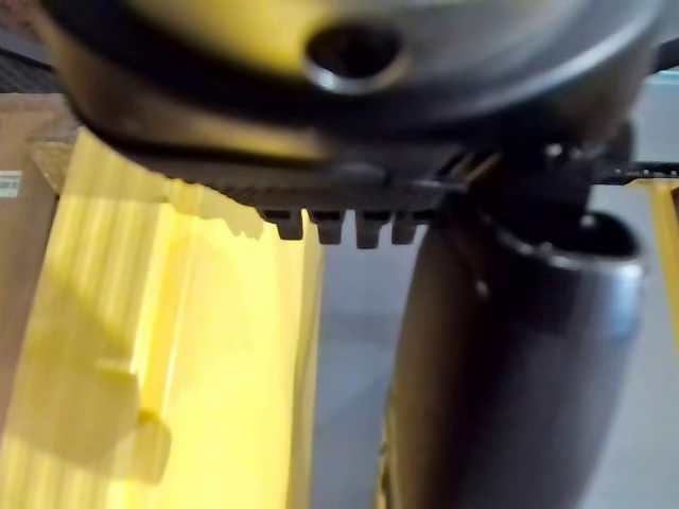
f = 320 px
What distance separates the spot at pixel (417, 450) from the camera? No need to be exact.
7 cm
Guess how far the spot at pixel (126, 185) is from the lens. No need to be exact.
11 cm
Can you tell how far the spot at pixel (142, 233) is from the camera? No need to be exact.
11 cm
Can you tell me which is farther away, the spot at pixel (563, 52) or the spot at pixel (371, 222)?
the spot at pixel (371, 222)
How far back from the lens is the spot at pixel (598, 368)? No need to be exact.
5 cm
